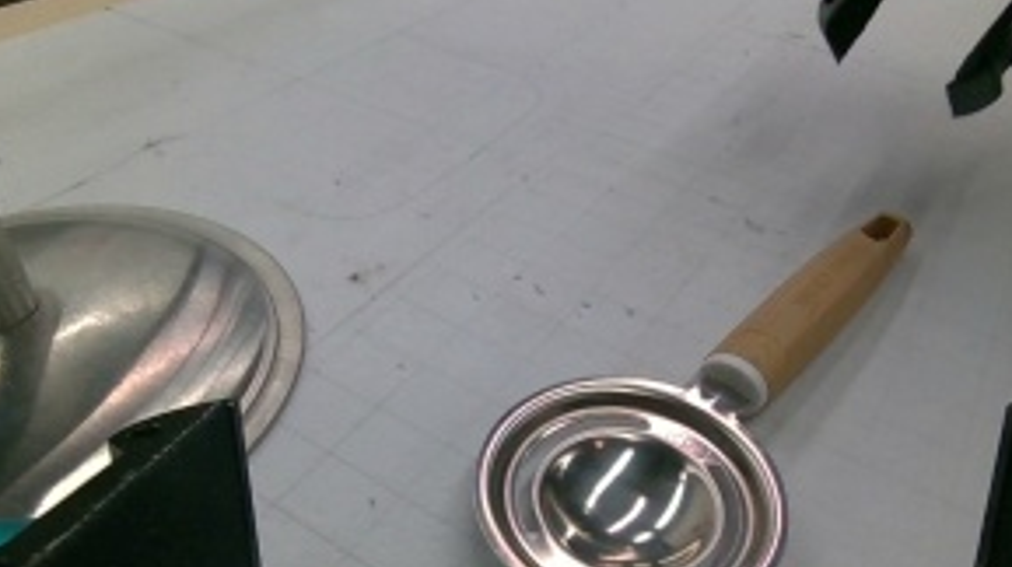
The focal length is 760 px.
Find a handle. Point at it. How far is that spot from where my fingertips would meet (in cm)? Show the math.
Where the fingertips would meet: pixel (604, 439), depth ≈ 11.4 cm
Handle: pixel (782, 334), depth ≈ 21.1 cm
Ahead = object depth − fingertip depth = 21.1 − 11.4 = 9.7 cm
Right of the fingertips ≈ 5.8 cm
Down from the fingertips ≈ -2.3 cm
Straight-line distance = √(ahead² + right² + down²) = √(9.7² + 5.8² + (-2.3)²) = 11.5 cm
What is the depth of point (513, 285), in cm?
24.8
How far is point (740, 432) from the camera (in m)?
0.193
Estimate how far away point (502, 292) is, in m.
0.246
